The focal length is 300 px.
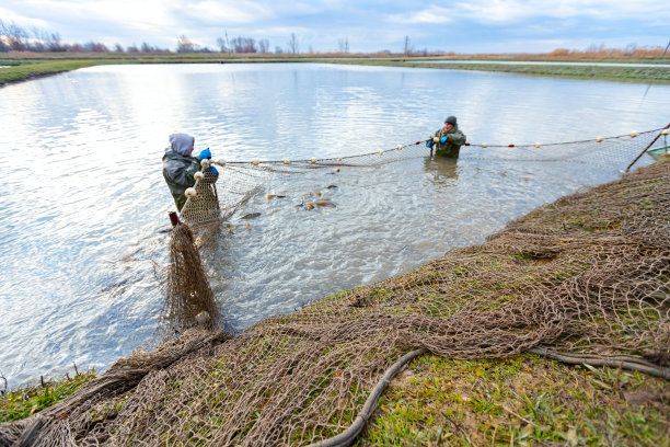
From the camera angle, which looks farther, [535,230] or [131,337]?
[535,230]

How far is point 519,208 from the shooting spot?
8.25 metres

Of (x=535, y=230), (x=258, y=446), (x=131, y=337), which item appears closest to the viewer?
(x=258, y=446)

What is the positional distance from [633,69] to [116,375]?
6268 centimetres

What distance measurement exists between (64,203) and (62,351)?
5957 millimetres

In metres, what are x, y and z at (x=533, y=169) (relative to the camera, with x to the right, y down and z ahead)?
(7.43, -2.03, 11.20)

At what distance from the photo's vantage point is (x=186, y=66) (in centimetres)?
7794

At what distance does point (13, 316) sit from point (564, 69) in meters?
65.4

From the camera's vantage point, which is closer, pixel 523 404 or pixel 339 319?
pixel 523 404

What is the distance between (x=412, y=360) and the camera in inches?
105

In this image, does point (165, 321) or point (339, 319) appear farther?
point (165, 321)

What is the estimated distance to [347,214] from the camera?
7992 millimetres

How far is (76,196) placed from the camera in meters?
8.75

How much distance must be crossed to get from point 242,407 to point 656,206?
21.5 feet

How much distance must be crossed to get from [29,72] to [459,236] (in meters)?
58.6

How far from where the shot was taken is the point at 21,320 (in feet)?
15.5

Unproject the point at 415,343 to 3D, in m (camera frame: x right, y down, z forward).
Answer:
(0.74, 1.11, 2.77)

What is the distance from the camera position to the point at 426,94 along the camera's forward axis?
29.6 meters

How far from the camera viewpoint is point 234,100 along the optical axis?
2567 cm

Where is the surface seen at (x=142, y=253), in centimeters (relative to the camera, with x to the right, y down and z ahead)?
(-406, 64, 633)

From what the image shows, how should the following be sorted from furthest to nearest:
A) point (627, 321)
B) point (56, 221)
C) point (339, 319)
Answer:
point (56, 221) → point (339, 319) → point (627, 321)

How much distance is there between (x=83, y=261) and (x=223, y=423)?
5702 mm

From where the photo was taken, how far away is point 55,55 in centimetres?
7925
